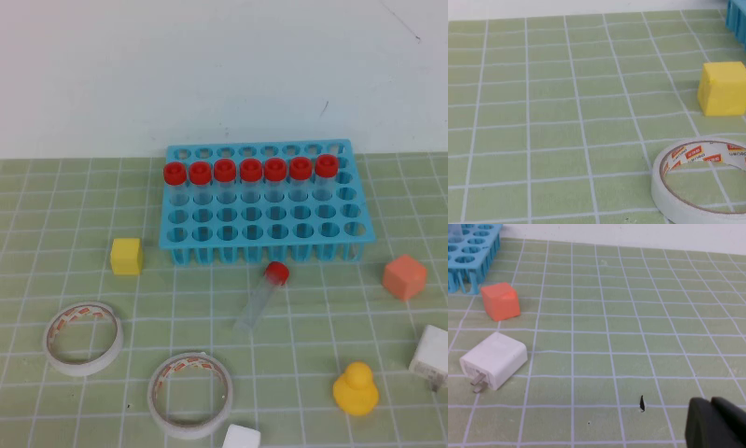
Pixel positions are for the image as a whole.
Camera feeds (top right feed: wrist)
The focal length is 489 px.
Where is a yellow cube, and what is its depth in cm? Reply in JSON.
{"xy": [723, 87], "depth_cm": 44.0}
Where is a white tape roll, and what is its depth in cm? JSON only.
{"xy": [717, 188], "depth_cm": 38.1}
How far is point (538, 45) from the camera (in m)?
0.59
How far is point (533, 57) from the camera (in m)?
0.57
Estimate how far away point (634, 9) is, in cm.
65.2
